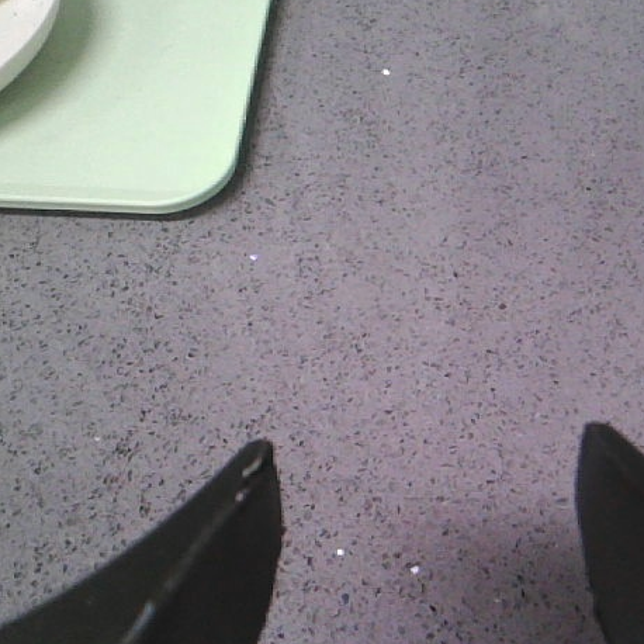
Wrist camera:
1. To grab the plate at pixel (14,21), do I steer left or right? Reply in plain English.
The side of the gripper that the plate at pixel (14,21) is on is the left.
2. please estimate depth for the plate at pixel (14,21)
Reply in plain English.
The z-distance from the camera to the plate at pixel (14,21) is 37.8 cm.
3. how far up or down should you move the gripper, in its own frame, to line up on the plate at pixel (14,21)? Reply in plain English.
To bring the jaws onto the plate at pixel (14,21) vertically in the wrist view, the gripper should travel 7.7 cm up.
